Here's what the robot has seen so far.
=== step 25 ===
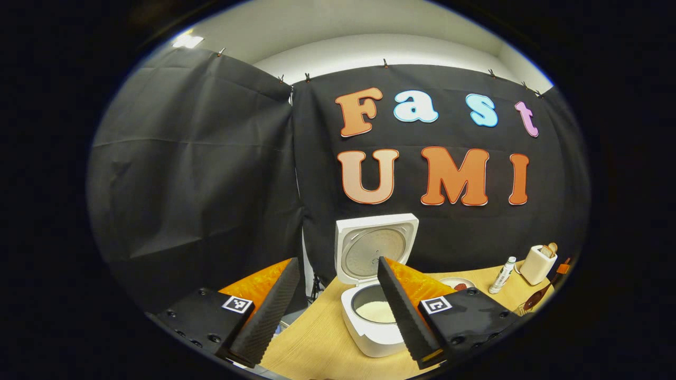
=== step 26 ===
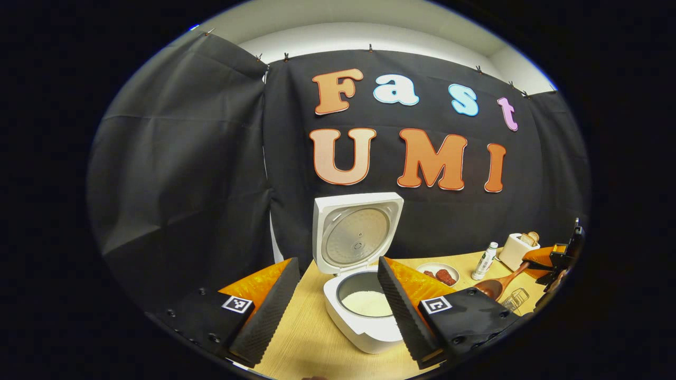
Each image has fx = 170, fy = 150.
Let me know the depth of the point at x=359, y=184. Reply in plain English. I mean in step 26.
The estimated depth of the point at x=359, y=184 from the camera is 29.8 inches.
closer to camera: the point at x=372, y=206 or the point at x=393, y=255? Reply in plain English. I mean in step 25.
Of the point at x=372, y=206 and the point at x=393, y=255, the lower depth value goes to the point at x=393, y=255.
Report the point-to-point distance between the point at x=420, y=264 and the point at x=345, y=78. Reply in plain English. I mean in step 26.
The Euclidean distance from the point at x=420, y=264 to the point at x=345, y=78 measures 43.4 inches.
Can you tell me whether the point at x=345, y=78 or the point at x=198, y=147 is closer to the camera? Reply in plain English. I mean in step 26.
When the point at x=345, y=78 and the point at x=198, y=147 are compared by distance to the camera, the closer is the point at x=198, y=147.
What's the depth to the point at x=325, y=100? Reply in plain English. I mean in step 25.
The point at x=325, y=100 has a depth from the camera of 34.7 inches.
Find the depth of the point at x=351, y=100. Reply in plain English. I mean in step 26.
The point at x=351, y=100 sits 28.0 inches from the camera.
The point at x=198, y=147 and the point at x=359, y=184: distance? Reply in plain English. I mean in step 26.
The distance from the point at x=198, y=147 to the point at x=359, y=184 is 27.9 inches.
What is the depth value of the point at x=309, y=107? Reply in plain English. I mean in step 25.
From the look of it, the point at x=309, y=107 is 36.1 inches from the camera.
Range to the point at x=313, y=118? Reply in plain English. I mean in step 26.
The point at x=313, y=118 lies at roughly 30.1 inches from the camera.
